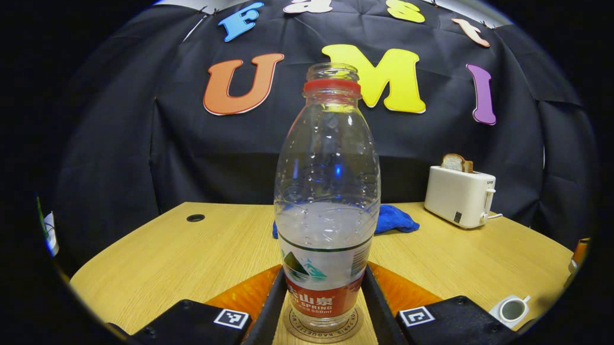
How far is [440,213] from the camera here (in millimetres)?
407

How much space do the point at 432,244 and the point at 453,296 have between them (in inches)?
6.28

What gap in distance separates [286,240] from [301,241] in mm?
11

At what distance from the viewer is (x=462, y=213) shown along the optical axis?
32.9cm

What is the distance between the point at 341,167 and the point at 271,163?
0.492 m

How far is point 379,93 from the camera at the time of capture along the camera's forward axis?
0.524 m

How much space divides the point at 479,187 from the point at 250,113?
0.664 metres

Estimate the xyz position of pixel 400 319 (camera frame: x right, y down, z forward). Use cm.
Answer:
(4.0, 7.3, 5.1)

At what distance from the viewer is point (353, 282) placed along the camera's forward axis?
3.81 inches

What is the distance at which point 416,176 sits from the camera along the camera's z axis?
53.5 cm

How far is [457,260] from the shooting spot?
0.216 m

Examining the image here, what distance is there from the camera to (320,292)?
0.093 m

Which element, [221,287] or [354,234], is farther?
[221,287]

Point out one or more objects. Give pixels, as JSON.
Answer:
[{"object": "clear water bottle", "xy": [327, 168]}, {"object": "round coaster", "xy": [320, 337]}]

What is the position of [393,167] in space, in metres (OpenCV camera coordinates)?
(0.262, -0.021, 0.534)

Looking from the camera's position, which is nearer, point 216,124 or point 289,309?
point 289,309

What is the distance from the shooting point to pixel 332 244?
86 mm

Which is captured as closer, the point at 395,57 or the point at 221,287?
the point at 221,287
